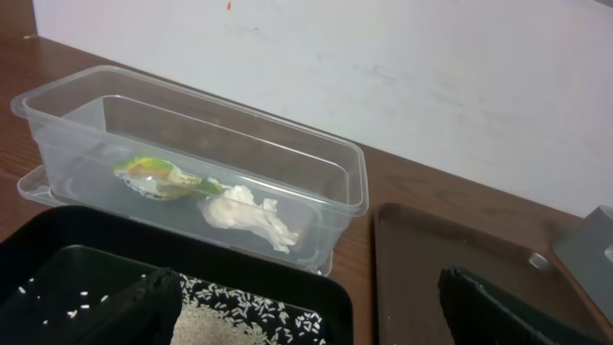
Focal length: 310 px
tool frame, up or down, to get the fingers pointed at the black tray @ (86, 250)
Down
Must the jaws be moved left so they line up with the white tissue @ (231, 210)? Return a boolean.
True
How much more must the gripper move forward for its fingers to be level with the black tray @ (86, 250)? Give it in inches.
~5.7 inches
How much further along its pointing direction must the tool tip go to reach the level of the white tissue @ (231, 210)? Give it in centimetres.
~18.8 centimetres
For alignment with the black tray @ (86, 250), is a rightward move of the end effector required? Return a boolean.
False
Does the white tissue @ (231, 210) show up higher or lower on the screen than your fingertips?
Higher
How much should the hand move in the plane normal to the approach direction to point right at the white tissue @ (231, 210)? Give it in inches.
Left by 3.0 inches; down by 3.8 inches
